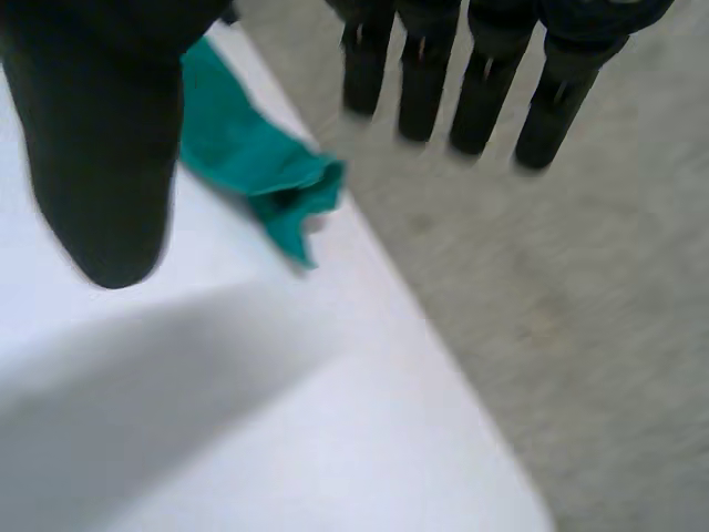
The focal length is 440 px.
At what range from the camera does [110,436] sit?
0.213m

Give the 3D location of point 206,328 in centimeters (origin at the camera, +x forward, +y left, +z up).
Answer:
(29.7, 9.8, -4.5)

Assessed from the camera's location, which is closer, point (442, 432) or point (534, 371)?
point (442, 432)

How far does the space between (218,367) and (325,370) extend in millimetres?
111

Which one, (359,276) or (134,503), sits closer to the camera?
(134,503)

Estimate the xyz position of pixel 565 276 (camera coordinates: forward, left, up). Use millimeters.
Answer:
(547, -270, -18)

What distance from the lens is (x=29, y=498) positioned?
0.579ft

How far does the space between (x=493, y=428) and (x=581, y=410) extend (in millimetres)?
114

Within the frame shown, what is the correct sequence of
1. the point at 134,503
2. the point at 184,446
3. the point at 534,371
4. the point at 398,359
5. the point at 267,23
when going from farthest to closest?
the point at 267,23
the point at 534,371
the point at 398,359
the point at 184,446
the point at 134,503

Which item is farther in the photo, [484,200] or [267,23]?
[267,23]

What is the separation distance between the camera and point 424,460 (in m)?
0.416

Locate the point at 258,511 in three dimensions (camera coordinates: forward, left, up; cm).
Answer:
(25.2, 5.3, -14.5)

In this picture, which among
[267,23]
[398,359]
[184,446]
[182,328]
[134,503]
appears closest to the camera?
[134,503]

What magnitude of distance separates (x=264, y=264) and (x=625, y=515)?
557mm

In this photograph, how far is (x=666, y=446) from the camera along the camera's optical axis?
521mm

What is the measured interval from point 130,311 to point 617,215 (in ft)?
1.718

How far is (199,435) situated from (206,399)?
0.023 m

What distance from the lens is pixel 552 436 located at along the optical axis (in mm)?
577

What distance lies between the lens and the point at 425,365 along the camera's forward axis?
1.774 ft

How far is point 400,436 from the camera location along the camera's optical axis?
40.7 centimetres

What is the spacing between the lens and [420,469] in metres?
0.403

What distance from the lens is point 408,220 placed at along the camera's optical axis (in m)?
0.629

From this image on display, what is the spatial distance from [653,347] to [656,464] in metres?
0.147
